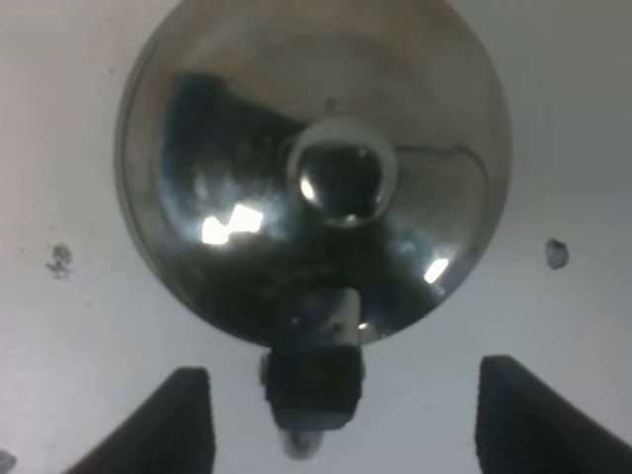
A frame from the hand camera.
The real-world distance between the surface at <467, 449> and the surface at <525, 385> is approximately 5 inches.
As far as I can tell, the surface at <467, 449> is 9 inches from the camera.
The camera sees the surface at <463, 350> at a depth of 8 inches.
The photo places the surface at <79, 203> at a depth of 8 inches.
The depth gap between the surface at <525, 385> and the farther surface at <66, 218> is 4 inches.
The distance from the camera to the surface at <598, 259> comes out to 9 inches.
The depth of the surface at <413, 413> is 8 inches.
